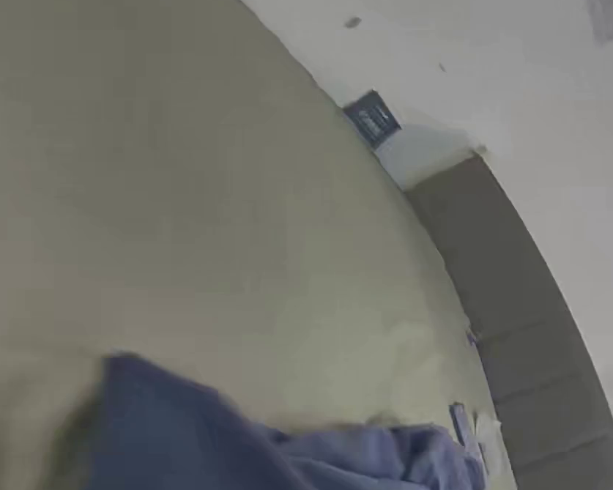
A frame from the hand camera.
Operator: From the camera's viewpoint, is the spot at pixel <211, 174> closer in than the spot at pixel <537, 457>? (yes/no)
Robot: Yes
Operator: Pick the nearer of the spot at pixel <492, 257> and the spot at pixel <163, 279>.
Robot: The spot at pixel <163, 279>
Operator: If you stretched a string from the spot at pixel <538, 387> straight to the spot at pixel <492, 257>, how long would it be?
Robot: About 39.6 cm
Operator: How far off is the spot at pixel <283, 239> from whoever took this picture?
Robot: About 36.0 cm
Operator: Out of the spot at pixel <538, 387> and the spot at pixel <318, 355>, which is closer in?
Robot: The spot at pixel <318, 355>
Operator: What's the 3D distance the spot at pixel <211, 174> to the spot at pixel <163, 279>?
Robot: About 12.4 cm
